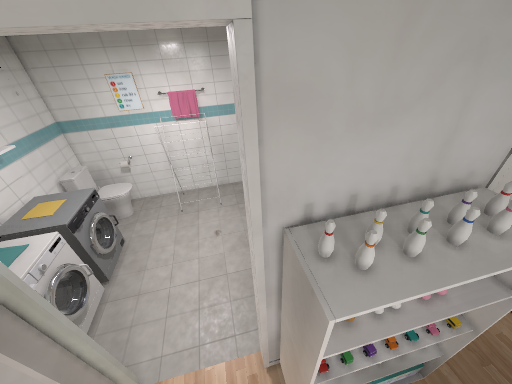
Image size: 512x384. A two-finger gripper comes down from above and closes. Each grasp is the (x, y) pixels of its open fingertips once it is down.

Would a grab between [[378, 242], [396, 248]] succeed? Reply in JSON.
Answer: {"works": false, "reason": "finger_hits_object"}

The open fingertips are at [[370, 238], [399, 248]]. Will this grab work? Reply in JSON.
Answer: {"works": false, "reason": "finger_hits_object"}

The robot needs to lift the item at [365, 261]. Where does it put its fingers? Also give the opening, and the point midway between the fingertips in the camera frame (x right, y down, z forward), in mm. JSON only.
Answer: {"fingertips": [[357, 236], [384, 247]], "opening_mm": 68, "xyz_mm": [311, 136, 562]}

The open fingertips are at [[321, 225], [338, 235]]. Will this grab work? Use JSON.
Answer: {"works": true}

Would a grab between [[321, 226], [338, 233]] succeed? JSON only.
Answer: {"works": true}

